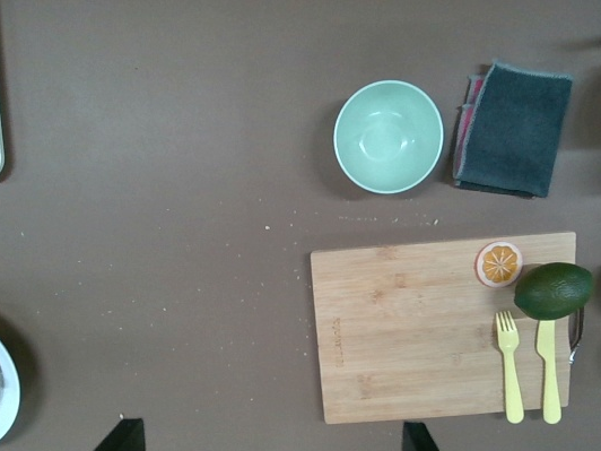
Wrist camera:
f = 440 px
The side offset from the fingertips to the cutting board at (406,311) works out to 14.1 cm to the right.
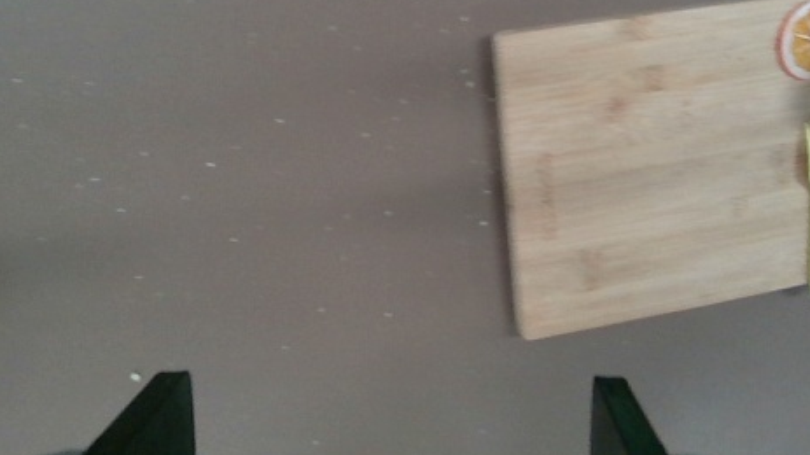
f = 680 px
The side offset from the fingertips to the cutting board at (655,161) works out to 16.7 cm to the right.
